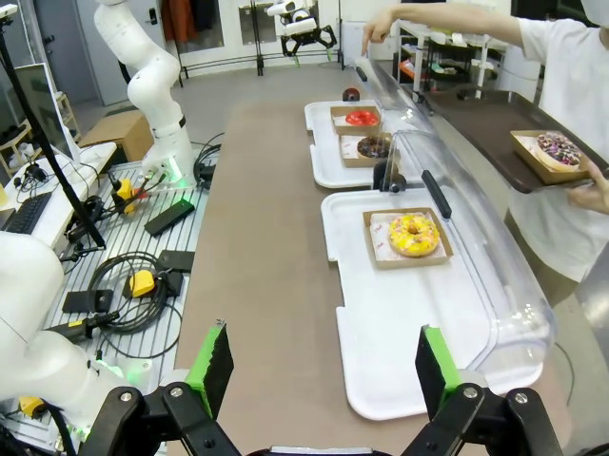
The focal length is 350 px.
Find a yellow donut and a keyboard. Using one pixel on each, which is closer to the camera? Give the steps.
Yellow donut: at (413, 233), depth ≈ 61.5 cm
Keyboard: at (22, 222), depth ≈ 87.0 cm
Compare the depths: 61.5 < 87.0
Closer: yellow donut
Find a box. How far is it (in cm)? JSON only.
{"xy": [432, 260], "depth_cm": 57.9}
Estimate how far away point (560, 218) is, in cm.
59.4
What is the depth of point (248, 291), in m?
0.584
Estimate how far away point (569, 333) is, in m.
1.324
